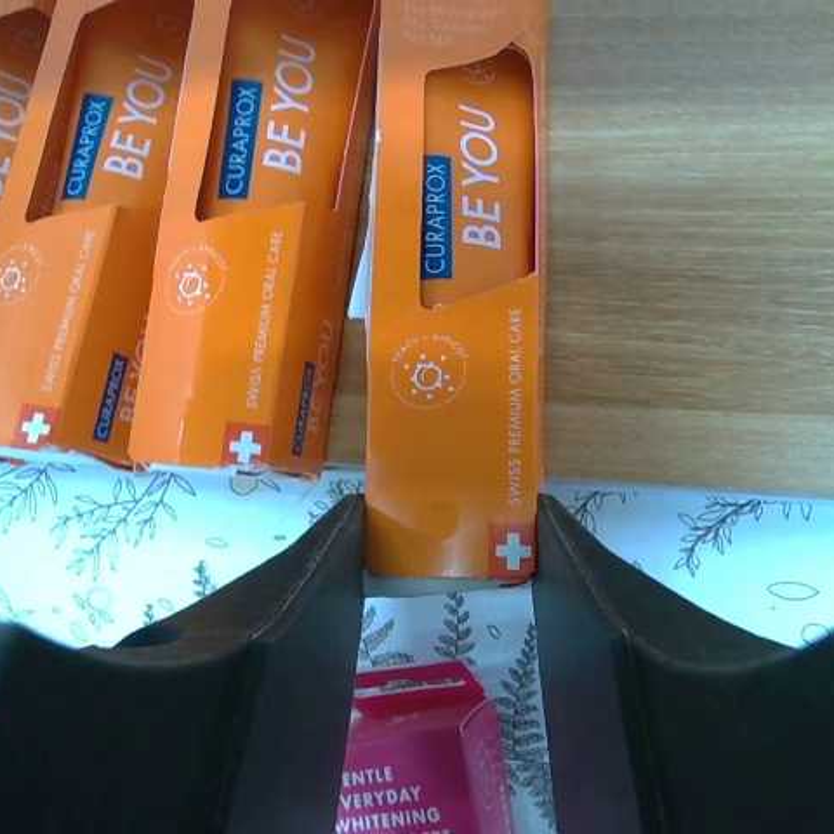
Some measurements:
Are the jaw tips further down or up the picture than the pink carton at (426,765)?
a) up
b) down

a

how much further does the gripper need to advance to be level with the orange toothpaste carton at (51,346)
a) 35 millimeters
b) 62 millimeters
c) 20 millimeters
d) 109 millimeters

a

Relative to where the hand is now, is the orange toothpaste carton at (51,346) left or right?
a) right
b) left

b

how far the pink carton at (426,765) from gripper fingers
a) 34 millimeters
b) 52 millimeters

b

